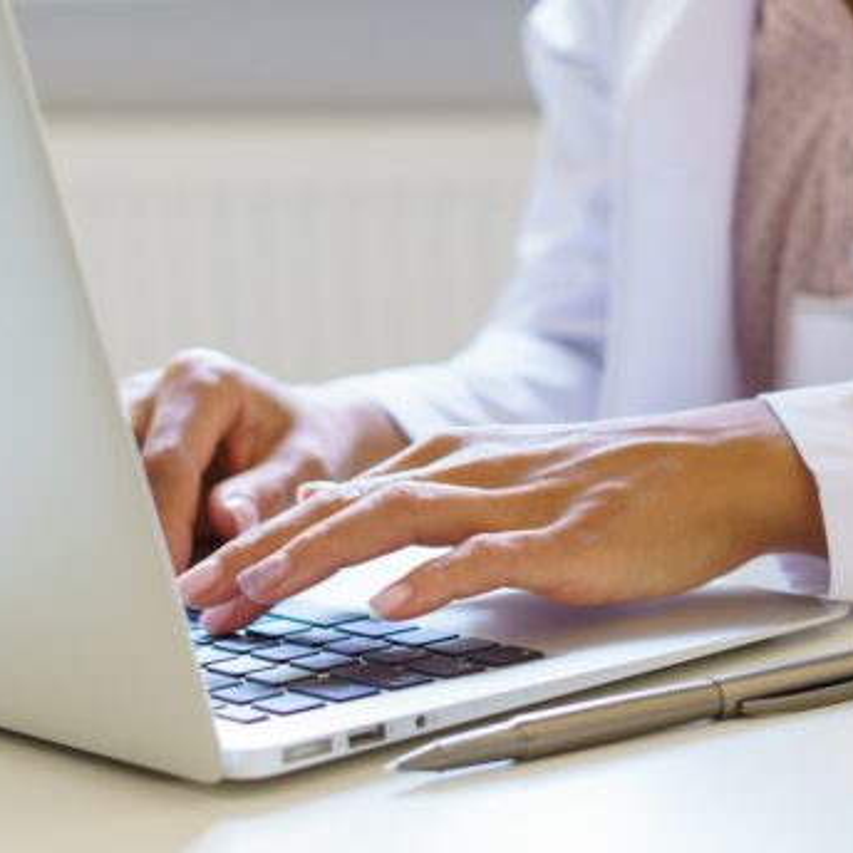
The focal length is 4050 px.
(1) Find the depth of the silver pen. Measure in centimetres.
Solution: 108.4
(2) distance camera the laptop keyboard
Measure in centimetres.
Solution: 113.6
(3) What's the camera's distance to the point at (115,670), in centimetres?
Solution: 104.3
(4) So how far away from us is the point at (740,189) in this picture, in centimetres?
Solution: 166.8
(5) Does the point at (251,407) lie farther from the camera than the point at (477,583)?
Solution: Yes.
